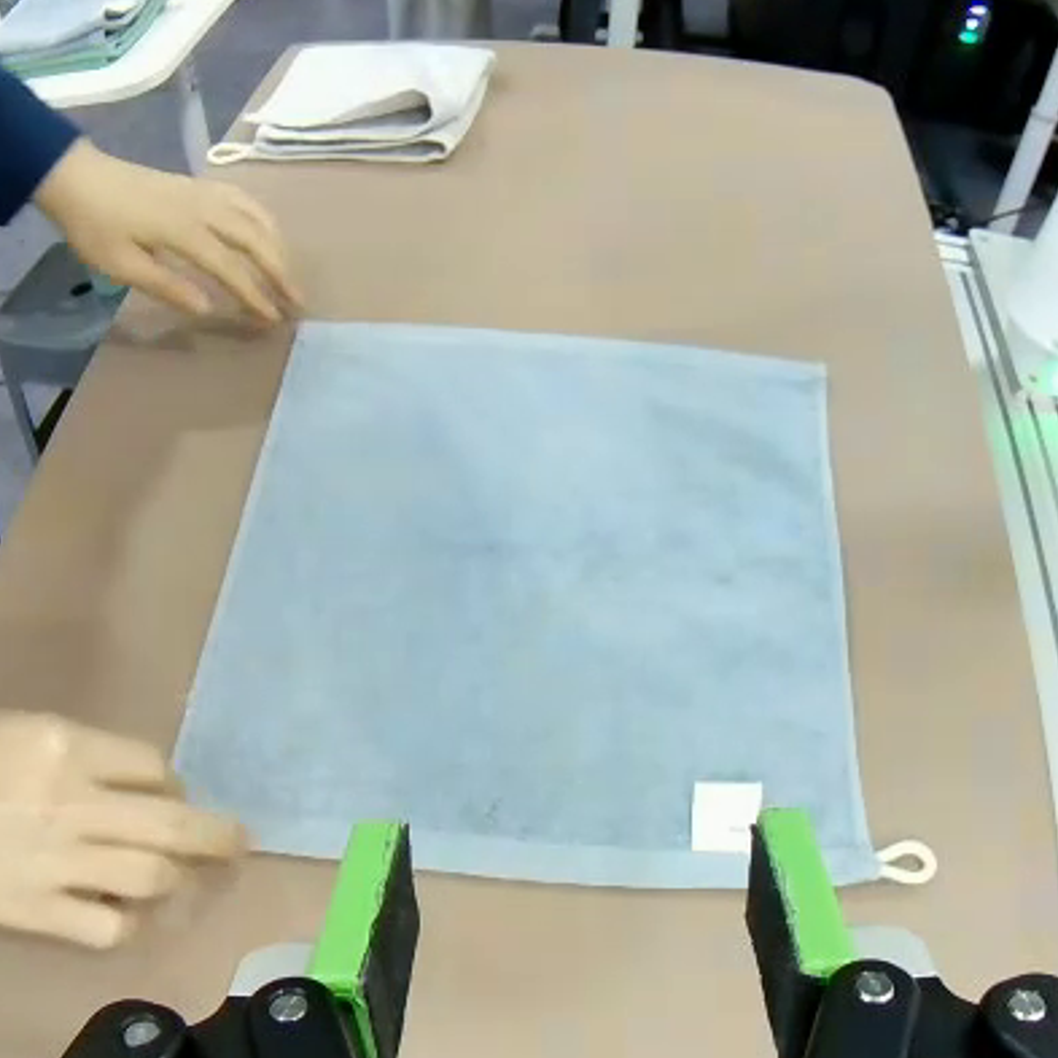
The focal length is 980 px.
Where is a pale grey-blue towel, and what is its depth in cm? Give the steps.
Position in the image: (534, 590)
Edges: (226, 583), (843, 631)
Size in pixels = √((843 − 226)² + (631 − 583)²) = 619 px
Actual size ≈ 33.1 cm
Distance = focal length × actual size / size in pixels = 980 × 33.1 / 619 = 52.4 cm
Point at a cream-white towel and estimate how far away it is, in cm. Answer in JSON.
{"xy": [356, 100], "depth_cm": 73.3}
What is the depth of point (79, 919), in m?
0.349
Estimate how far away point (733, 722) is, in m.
0.474
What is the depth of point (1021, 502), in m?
0.745
